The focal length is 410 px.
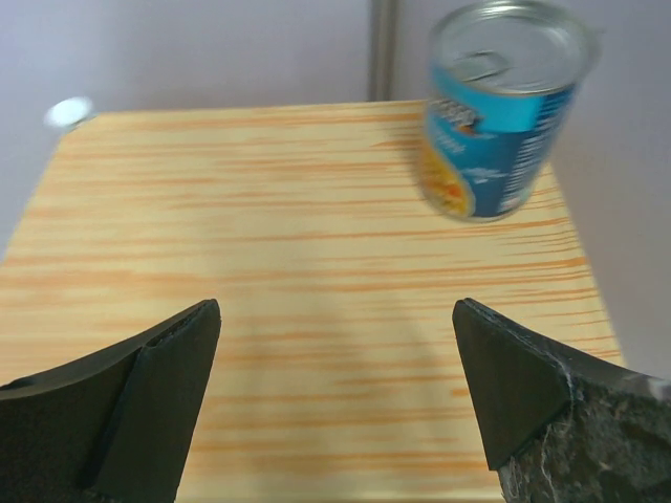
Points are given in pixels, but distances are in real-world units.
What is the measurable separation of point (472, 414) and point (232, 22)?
42.0 cm

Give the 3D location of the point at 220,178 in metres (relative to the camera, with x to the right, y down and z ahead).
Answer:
(-0.093, -0.061, 0.322)

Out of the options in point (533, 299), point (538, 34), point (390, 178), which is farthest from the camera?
point (390, 178)

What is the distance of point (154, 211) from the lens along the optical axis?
1.004ft

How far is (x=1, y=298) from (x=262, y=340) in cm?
18.0

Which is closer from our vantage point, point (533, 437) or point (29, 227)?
point (533, 437)

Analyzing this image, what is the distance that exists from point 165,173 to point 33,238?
0.104 metres

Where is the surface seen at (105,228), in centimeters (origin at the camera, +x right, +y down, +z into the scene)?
(-17.1, -2.0, 29.8)

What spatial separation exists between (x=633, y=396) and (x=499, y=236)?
238 mm

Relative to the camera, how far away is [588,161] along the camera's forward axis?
0.339 m

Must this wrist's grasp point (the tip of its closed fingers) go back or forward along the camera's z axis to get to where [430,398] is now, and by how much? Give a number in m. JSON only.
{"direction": "forward", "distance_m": 0.083}

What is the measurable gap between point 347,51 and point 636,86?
333 millimetres

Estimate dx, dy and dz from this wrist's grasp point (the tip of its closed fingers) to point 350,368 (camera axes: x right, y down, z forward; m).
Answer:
(0.007, 0.047, 0.093)

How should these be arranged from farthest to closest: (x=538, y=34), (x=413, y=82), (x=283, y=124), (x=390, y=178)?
(x=413, y=82)
(x=283, y=124)
(x=390, y=178)
(x=538, y=34)

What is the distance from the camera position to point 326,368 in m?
0.242

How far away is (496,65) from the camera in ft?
0.722

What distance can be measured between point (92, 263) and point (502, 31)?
0.986 ft

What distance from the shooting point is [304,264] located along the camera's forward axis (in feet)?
0.917

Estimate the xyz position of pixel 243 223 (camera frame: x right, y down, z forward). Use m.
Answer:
(-0.069, -0.024, 0.298)

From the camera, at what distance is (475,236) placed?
0.940 ft

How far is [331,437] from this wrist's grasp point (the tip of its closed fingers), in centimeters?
10.8

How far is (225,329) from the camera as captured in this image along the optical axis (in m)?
0.256

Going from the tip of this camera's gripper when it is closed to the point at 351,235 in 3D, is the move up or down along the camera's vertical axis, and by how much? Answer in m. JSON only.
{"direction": "up", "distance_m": 0.033}

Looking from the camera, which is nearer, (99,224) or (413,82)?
(99,224)

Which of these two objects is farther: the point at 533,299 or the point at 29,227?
the point at 29,227

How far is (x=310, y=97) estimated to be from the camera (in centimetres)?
54.2

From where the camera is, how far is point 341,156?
0.331 meters
